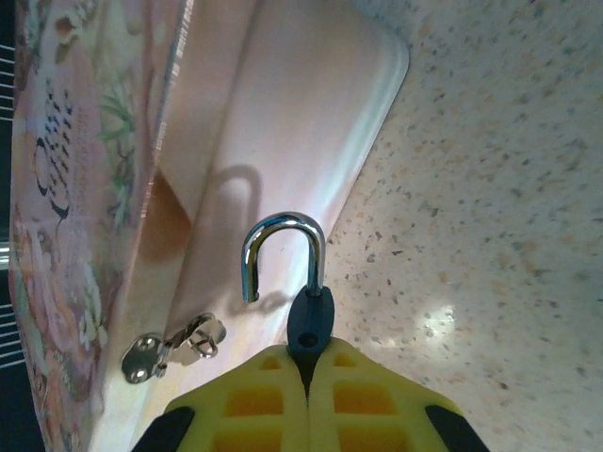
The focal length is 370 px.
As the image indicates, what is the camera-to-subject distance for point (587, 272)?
0.323 feet

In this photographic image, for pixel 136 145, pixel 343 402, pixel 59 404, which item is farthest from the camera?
pixel 59 404

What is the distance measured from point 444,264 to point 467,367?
0.115 feet

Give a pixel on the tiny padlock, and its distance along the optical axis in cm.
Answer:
(309, 318), 9.1 cm

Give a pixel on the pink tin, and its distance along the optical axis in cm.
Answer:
[274, 160], 11.2 cm

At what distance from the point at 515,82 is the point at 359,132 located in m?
0.05

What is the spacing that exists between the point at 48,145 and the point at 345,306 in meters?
0.14

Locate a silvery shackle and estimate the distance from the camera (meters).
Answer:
[317, 259], 0.094 meters

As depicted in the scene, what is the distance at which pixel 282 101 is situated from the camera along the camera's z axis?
0.10 metres

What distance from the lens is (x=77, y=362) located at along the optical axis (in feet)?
0.47

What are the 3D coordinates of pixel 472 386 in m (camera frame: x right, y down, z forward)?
(0.056, 0.052, 0.122)

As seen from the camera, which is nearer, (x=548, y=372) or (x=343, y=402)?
(x=343, y=402)

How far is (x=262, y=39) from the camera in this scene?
0.09 m

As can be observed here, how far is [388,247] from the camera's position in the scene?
14.1 cm

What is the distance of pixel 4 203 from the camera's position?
63.0 cm

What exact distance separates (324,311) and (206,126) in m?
0.05

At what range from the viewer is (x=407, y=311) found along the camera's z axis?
0.14 metres

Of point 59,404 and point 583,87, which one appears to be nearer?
point 583,87

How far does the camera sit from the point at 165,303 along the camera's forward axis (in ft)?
0.37

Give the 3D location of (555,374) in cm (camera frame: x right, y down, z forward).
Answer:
(7.3, 4.2, 10.5)
